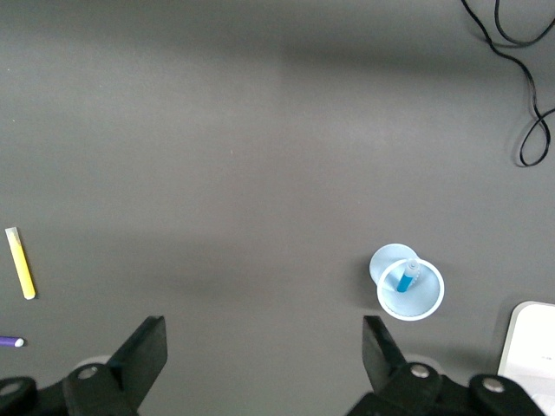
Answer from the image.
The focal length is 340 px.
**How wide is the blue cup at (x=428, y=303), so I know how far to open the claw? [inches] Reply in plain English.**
The blue cup at (x=428, y=303) is roughly 4.8 inches across.

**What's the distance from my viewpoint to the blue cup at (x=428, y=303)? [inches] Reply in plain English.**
The camera is separated from the blue cup at (x=428, y=303) by 18.6 inches.

